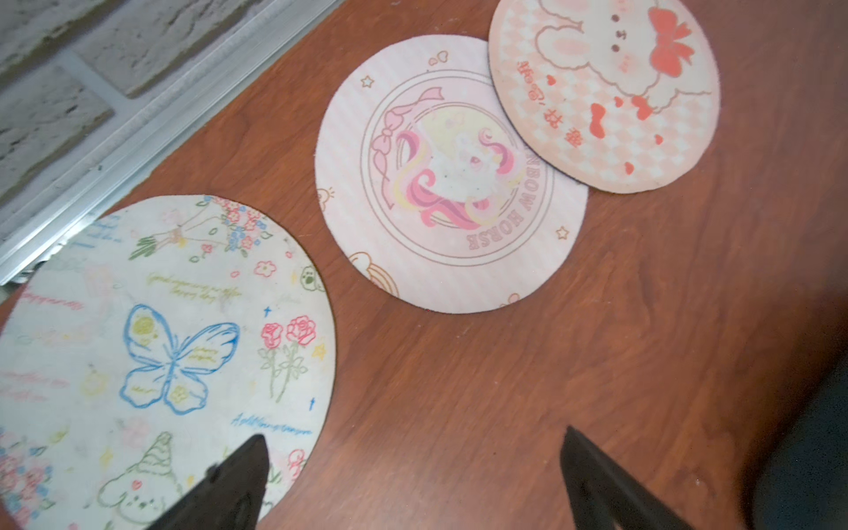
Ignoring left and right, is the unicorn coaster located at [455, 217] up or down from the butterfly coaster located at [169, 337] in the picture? up
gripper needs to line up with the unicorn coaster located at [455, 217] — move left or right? right
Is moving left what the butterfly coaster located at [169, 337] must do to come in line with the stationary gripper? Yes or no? no
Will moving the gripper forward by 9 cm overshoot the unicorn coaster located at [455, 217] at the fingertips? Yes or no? no
